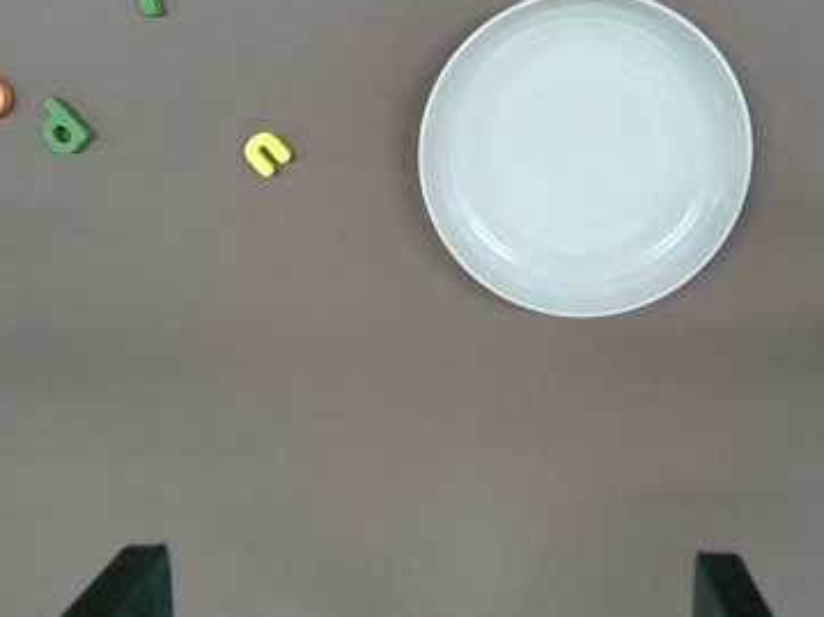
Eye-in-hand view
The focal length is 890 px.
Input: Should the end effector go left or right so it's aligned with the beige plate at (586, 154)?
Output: right
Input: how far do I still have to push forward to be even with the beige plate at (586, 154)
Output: approximately 393 mm
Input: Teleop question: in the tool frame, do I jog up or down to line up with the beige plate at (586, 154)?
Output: up
